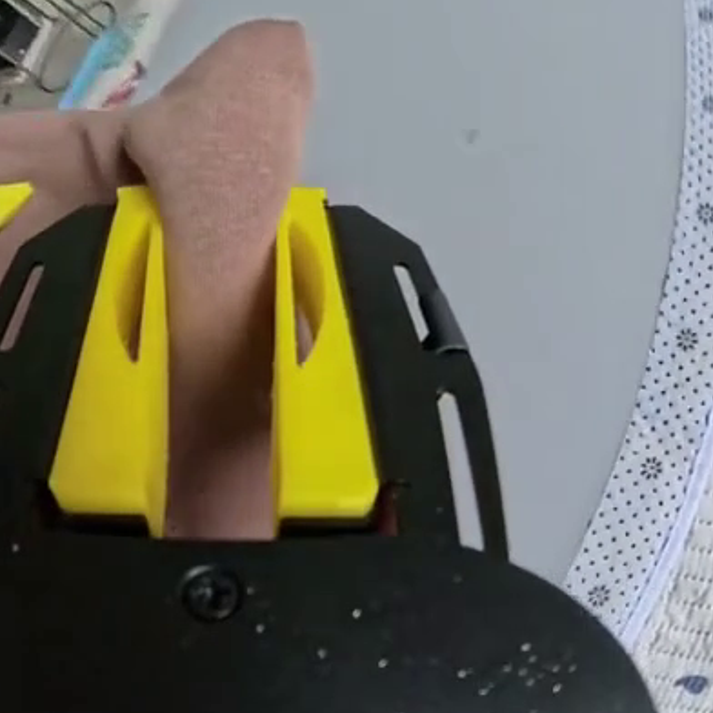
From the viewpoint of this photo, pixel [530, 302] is twenty-five centimetres away.
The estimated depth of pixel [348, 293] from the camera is nine centimetres.
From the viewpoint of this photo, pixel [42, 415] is six centimetres away.
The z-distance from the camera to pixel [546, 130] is twenty-five centimetres.
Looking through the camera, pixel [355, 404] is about eight centimetres away.
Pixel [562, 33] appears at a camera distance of twenty-five centimetres.
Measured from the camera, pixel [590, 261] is twenty-four centimetres away.
